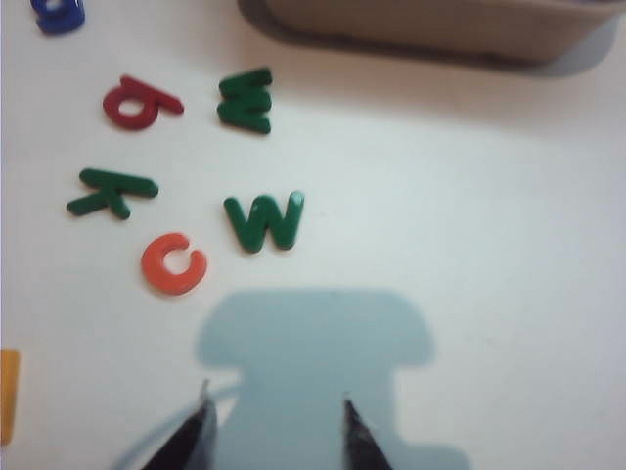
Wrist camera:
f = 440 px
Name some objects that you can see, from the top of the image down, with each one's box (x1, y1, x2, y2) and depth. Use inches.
- beige plastic tray: [265, 0, 626, 62], 7.1 in
- green letter w: [217, 68, 272, 134], 7.7 in
- red letter: [103, 75, 184, 130], 7.8 in
- green letter w: [224, 191, 304, 253], 6.9 in
- red letter: [141, 233, 207, 295], 6.7 in
- yellow plastic piece: [0, 350, 20, 446], 6.2 in

